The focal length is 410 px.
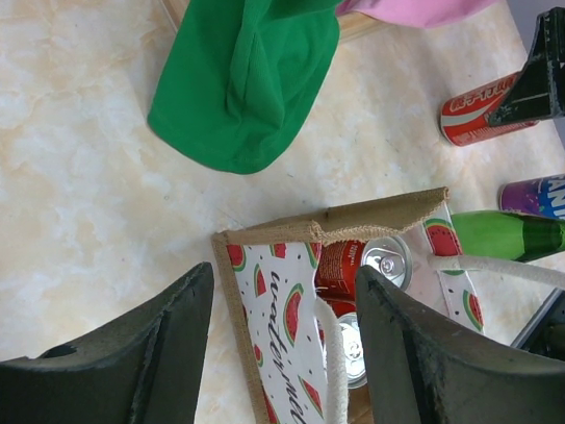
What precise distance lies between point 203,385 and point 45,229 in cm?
18.2

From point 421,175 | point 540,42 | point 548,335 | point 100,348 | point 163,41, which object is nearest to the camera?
point 100,348

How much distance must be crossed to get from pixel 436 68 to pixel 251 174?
0.329 metres

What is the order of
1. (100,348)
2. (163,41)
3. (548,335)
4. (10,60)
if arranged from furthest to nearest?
(548,335), (163,41), (10,60), (100,348)

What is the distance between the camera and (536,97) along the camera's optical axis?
0.416 meters

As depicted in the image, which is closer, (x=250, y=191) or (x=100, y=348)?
(x=100, y=348)

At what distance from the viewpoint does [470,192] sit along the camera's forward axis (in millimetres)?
559

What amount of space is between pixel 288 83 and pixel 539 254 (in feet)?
0.985

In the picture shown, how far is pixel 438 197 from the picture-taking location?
0.298 m

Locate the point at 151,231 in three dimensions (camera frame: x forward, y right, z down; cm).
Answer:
(34.3, -11.1, 1.7)

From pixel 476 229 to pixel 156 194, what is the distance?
330 millimetres

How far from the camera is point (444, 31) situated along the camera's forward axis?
574mm

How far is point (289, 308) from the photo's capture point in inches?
10.54

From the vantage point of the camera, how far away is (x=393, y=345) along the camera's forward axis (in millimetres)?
96

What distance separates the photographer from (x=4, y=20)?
311 mm

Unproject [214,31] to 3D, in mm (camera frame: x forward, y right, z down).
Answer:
(319, -53, -140)

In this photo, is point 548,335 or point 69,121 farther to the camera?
point 548,335

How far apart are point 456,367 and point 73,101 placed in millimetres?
348

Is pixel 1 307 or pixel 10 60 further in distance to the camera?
pixel 10 60

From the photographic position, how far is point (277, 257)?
11.51 inches

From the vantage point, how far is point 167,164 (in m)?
0.357

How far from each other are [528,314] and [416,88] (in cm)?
36.9

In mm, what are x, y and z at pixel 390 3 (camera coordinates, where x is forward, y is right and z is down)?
(428, 113, -218)
